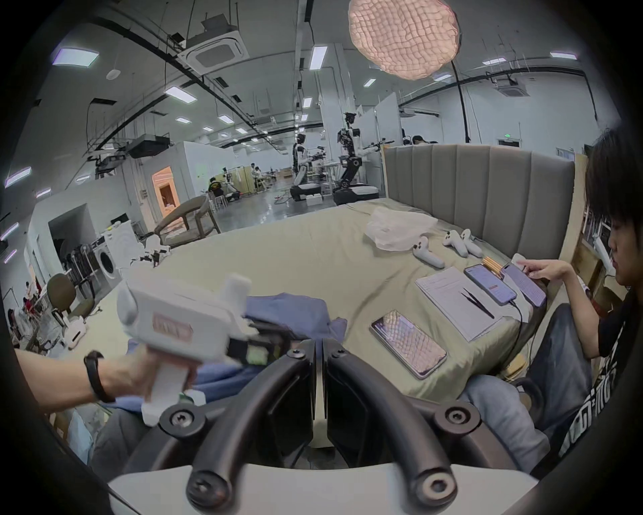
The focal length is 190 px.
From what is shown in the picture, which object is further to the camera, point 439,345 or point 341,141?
point 341,141

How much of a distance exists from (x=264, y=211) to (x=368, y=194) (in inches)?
98.85

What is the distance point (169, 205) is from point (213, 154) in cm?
273.4

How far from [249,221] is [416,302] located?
373.6cm

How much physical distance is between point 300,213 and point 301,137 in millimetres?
1957

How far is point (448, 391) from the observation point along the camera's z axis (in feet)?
0.741

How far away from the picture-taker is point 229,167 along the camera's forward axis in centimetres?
666.6

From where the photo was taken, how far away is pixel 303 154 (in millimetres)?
3792

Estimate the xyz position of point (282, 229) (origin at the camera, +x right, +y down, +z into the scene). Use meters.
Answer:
(-0.211, -0.151, 0.991)

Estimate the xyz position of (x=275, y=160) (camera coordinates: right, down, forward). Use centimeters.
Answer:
(-188.3, -400.2, 700.4)

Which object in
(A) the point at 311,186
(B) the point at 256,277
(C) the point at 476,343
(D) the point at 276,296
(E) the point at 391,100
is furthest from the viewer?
(A) the point at 311,186

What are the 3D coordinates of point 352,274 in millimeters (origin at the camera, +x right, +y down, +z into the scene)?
(87, 45, 530)

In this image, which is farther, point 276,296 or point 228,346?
point 276,296

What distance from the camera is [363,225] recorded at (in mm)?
847

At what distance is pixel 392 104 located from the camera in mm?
2095

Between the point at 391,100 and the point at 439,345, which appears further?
the point at 391,100

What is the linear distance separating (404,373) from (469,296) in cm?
25.5

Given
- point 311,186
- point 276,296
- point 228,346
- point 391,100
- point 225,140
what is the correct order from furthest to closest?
point 225,140 → point 311,186 → point 391,100 → point 276,296 → point 228,346

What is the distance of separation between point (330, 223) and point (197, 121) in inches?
329.17

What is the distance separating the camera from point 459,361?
0.236m

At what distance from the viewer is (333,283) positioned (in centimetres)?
50.5

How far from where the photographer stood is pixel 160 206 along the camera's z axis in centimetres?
555.4

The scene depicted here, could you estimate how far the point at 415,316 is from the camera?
1.164 feet
